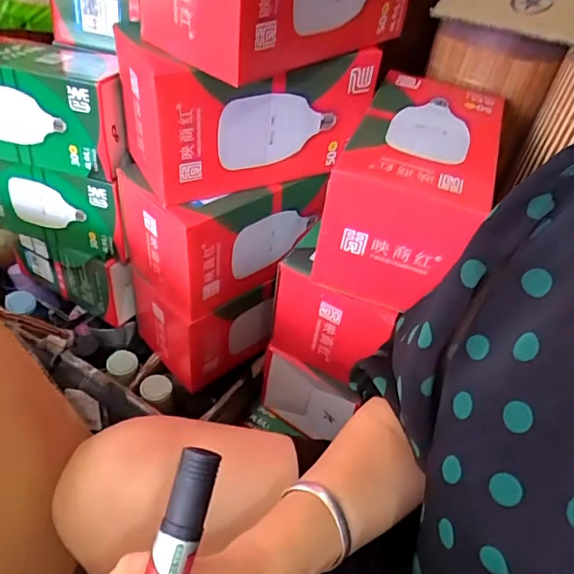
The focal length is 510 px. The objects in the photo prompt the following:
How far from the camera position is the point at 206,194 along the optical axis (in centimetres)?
50.8

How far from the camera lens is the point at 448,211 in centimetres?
40.4

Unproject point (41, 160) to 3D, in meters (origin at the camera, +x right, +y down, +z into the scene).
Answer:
(-0.267, -0.138, 0.558)

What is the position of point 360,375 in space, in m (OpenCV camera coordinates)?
(0.062, 0.074, 0.432)

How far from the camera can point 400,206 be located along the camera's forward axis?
410 mm

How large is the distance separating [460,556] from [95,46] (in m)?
0.600

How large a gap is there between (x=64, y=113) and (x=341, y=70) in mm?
277

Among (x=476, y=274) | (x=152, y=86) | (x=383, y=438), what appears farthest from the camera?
(x=152, y=86)

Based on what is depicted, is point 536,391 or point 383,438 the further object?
point 383,438

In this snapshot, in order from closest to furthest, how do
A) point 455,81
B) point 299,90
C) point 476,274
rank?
point 476,274 → point 299,90 → point 455,81

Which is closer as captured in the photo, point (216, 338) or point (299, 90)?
point (299, 90)

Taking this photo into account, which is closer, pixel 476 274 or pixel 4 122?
pixel 476 274

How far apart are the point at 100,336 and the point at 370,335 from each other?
1.234 ft

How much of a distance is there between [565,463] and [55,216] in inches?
22.09

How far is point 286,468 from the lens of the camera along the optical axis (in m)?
0.416

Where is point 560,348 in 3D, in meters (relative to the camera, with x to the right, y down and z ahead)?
(0.141, 0.032, 0.264)

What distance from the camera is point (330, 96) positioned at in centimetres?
50.4

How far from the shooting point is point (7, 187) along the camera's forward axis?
1.961 feet

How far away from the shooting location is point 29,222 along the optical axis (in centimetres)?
61.8

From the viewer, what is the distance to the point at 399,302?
18.73 inches

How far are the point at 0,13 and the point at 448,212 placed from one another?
0.593 m

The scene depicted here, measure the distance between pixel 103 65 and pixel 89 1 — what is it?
0.067 m

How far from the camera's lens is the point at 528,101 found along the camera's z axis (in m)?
0.556
